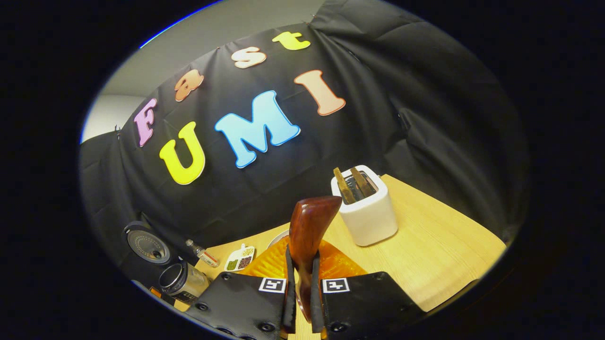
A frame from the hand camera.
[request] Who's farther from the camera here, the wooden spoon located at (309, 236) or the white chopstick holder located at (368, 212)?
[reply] It would be the white chopstick holder.
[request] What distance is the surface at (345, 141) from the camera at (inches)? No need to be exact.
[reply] Roughly 28in from the viewpoint.
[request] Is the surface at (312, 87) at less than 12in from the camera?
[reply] no
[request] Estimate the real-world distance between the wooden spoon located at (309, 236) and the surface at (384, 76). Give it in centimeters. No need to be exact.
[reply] 86cm
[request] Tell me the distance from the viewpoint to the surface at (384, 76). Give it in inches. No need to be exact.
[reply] 21in, roughly.
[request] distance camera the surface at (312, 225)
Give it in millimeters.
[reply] 88mm or so.
